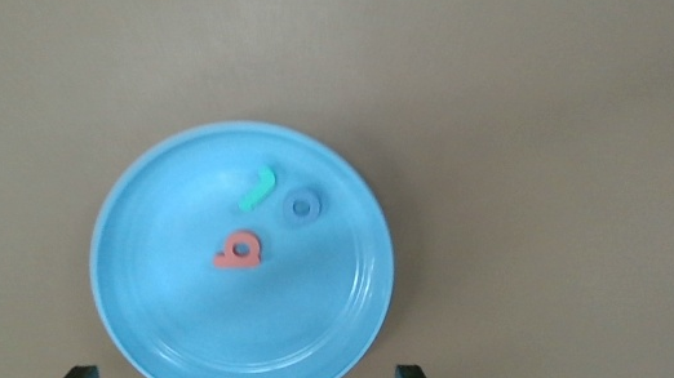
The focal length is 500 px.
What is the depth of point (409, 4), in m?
0.325
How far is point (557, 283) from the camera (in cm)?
35.6
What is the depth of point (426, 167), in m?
0.342
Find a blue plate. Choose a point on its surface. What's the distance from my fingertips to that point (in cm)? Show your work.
Where the fingertips would meet: pixel (248, 376), depth ≈ 16.4 cm
Blue plate: pixel (231, 336), depth ≈ 35.2 cm
Ahead = object depth - fingertip depth = 35.2 - 16.4 = 18.8 cm
Right of the fingertips ≈ -2.4 cm
Down from the fingertips ≈ 4.2 cm
Distance = sqrt(ahead^2 + right^2 + down^2) = sqrt(18.8^2 + (-2.4)^2 + 4.2^2) = 19.4 cm
